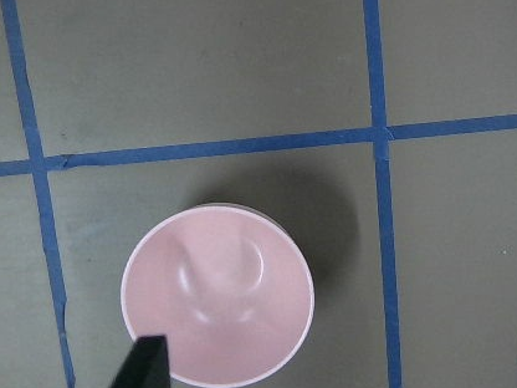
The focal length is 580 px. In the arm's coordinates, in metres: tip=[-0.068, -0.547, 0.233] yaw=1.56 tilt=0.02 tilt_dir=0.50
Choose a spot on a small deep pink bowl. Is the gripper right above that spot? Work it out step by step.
Small deep pink bowl: at (216, 279)
Where the gripper would land: (315, 179)
Offset right in the picture ≈ -0.071 m
Offset up in the picture ≈ -0.070 m
Picture right, in the arm's axes = (cos(yaw), sin(yaw)) = (cos(1.56), sin(1.56)) = (0.011, 1.000)
Picture up, in the arm's axes = (-sin(yaw), cos(yaw)) = (-1.000, 0.011)
Move = offset right × picture right + offset up × picture up = -0.071 × (0.011, 1.000) + (-0.070) × (-1.000, 0.011) = (0.069, -0.072) m
New position = tip + move = (-0.068, -0.547) + (0.069, -0.072) = (0.001, -0.619) m
Distance to move = √(0.069² + (-0.072)²) = 0.100 m
Lined up (within 0.02 m)? 0.100 ≥ 0.02, so no
